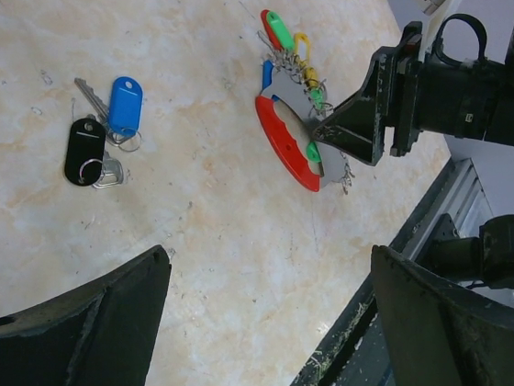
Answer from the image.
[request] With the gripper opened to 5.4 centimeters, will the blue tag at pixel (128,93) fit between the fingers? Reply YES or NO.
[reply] YES
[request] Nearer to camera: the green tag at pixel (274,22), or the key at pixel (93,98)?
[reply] Going with the key.
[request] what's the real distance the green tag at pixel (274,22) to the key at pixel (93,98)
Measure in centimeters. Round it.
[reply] Around 24 centimeters.
